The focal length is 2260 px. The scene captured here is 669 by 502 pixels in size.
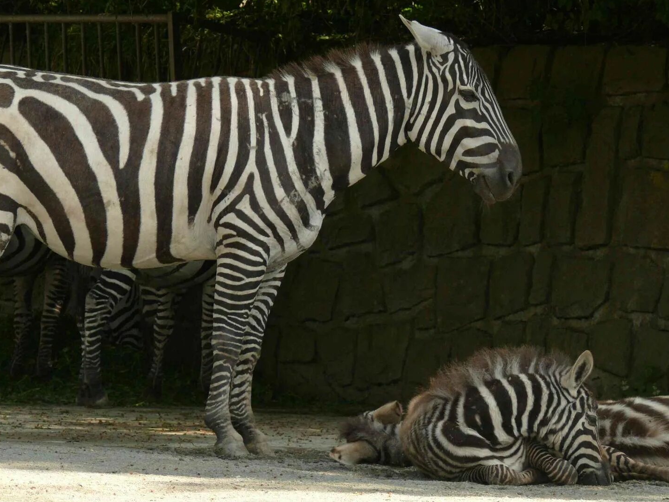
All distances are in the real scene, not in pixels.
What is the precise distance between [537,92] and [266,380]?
178 inches

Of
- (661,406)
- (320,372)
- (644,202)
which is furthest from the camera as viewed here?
(320,372)

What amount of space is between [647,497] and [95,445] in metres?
3.57

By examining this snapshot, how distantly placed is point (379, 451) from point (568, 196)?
18.9 ft

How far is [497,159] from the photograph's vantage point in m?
13.1

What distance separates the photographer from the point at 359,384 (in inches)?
781

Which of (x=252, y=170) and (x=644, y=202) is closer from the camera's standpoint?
(x=252, y=170)

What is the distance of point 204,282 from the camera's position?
1884cm

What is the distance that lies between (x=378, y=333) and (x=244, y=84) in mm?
6897

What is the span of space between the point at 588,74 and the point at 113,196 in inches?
242

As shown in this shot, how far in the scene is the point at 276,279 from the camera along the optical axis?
1340cm

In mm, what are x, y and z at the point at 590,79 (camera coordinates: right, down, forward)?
(1987, -1328, 17488)

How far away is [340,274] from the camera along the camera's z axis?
20203mm

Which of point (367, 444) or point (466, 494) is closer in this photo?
point (466, 494)

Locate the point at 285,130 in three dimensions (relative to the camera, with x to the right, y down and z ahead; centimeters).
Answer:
(-28, -69, 1283)

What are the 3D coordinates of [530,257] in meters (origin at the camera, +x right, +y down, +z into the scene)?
(1.58, 0.05, 18.19)

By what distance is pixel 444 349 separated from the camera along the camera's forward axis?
18.9 metres

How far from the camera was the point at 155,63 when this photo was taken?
2104cm

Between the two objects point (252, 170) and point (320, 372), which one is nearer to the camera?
point (252, 170)

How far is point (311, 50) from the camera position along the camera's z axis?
20.6 m

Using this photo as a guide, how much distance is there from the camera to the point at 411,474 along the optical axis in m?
11.9

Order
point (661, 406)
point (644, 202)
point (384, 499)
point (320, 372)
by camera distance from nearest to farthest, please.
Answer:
1. point (384, 499)
2. point (661, 406)
3. point (644, 202)
4. point (320, 372)

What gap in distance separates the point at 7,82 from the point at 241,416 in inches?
92.5
